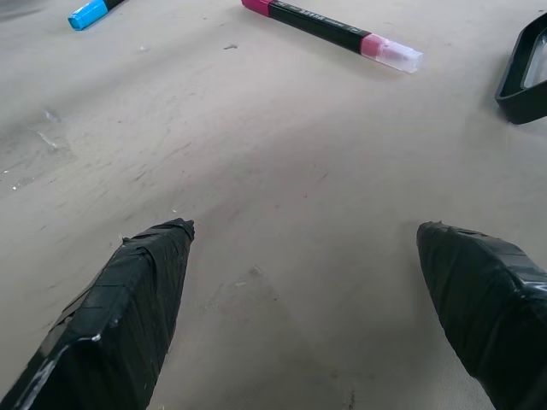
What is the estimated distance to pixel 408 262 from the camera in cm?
10.3

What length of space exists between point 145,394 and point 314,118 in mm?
126

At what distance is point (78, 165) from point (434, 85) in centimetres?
17.1

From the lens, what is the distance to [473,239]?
0.246 ft

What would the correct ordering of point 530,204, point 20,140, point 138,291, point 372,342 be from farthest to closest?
point 20,140 → point 530,204 → point 372,342 → point 138,291

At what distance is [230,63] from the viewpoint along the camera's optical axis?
0.636 feet

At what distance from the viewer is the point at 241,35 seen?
21.5cm

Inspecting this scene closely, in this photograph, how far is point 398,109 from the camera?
0.153 metres

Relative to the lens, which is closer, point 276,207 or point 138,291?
point 138,291

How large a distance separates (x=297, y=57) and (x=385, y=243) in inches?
5.08

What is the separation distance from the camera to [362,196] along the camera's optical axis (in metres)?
0.122

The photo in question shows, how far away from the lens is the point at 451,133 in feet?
0.462

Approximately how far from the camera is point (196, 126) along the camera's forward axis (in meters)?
0.159

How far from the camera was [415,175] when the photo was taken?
127mm

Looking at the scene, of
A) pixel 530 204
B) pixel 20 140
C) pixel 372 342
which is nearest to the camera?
pixel 372 342

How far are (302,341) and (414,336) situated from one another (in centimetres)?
3.0

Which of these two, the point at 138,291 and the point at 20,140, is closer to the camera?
the point at 138,291

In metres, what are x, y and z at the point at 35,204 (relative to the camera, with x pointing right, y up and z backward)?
(-0.094, 0.000, -0.135)

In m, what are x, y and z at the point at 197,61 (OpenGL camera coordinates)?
(-0.042, 0.086, -0.200)

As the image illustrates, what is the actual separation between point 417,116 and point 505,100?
0.033 meters

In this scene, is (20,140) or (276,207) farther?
(20,140)

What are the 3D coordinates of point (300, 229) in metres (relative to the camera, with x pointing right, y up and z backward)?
(0.011, -0.008, -0.115)

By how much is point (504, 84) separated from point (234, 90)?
124 millimetres
